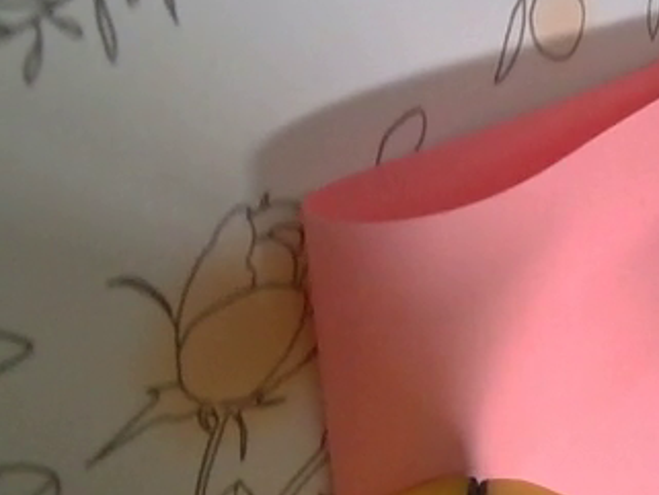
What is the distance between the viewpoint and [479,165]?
82 mm

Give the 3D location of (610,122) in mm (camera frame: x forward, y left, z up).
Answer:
(90, -33, 15)

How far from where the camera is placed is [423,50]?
0.078 metres

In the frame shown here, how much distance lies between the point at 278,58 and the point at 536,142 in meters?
0.032

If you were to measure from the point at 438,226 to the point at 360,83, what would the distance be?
1.6 cm

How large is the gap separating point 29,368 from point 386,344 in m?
0.032

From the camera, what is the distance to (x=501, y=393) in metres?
0.090

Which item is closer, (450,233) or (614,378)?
(450,233)

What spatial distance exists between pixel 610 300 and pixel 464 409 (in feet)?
0.083

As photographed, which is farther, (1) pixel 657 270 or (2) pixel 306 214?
(1) pixel 657 270

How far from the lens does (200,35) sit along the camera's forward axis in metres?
0.065

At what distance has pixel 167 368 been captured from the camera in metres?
0.070

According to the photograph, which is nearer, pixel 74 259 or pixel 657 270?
pixel 74 259

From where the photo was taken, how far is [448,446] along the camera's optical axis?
88 mm

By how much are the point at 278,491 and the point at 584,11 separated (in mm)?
62

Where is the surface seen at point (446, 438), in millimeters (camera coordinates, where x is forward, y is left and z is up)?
(87, -13, -21)

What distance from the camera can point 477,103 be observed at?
0.083 metres

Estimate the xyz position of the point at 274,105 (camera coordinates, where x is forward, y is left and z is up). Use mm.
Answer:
(70, 5, 12)

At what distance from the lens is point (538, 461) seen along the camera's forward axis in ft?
0.320

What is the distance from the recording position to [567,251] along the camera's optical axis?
91 millimetres

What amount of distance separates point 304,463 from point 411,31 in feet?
0.142
